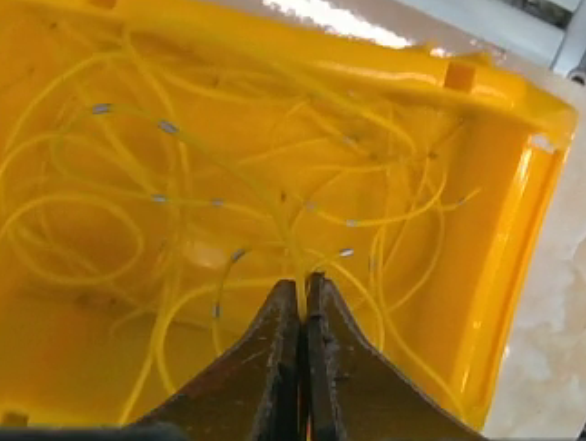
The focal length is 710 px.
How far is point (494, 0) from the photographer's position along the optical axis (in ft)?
0.867

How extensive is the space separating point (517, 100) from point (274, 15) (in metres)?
0.100

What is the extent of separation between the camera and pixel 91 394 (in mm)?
197

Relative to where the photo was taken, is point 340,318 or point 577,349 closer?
point 340,318

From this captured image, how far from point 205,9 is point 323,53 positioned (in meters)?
0.030

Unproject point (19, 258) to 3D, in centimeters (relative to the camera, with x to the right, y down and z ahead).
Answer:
(-8.5, 1.2, 22.4)

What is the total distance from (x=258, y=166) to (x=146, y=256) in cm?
5.1

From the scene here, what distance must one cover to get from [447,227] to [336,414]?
177mm

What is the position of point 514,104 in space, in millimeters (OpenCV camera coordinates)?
(56, -30, 178)

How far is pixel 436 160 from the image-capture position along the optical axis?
25.3 centimetres

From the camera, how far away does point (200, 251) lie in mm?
256

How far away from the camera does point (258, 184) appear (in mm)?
252

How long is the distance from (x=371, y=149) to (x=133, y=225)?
0.087 metres

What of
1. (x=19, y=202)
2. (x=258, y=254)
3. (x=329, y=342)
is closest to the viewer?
(x=329, y=342)

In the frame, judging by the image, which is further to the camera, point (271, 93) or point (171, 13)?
point (271, 93)

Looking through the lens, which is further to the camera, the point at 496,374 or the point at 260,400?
the point at 496,374

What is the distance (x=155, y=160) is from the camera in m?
0.247

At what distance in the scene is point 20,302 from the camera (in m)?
0.229

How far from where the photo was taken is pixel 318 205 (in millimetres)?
256

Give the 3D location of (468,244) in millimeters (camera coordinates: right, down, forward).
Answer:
(59, 8, 235)

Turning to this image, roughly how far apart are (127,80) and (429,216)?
0.115 m

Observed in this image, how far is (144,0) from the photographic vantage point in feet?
0.545

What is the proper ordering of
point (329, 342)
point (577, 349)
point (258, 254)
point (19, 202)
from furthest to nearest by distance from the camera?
1. point (577, 349)
2. point (258, 254)
3. point (19, 202)
4. point (329, 342)
